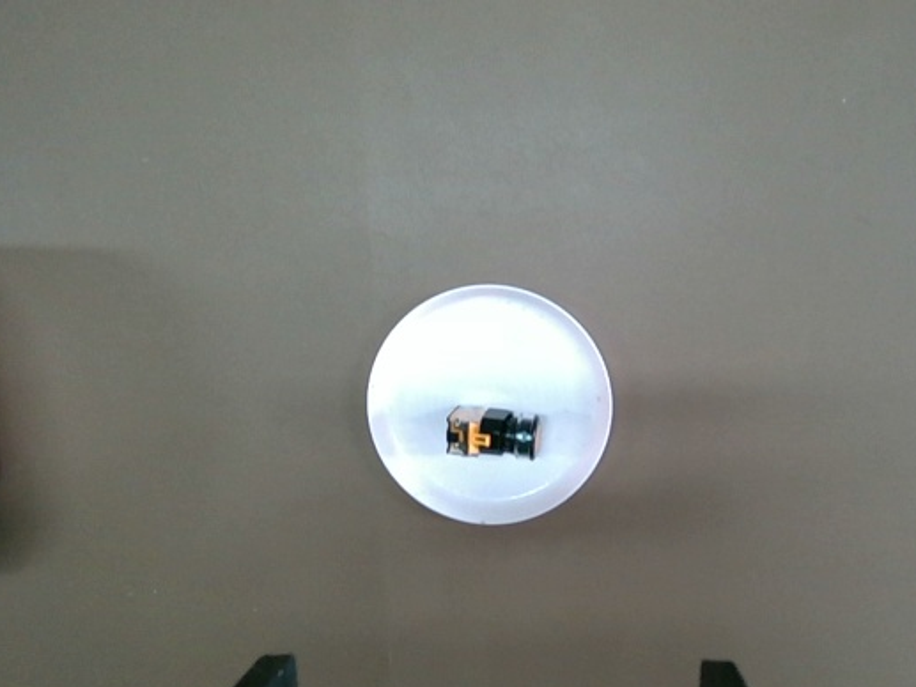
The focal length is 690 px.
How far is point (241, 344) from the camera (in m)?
0.526
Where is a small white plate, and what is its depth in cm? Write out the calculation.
Pixel: (488, 346)
Edge pixels: (367, 404), (612, 404)
Size in the image = 612 − 367 = 245 px
True size ≈ 18.6 cm
Distance from the camera = focal length × true size / size in the image = 690 × 18.6 / 245 = 52.4 cm
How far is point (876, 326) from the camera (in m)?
0.529
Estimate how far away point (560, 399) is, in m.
0.535
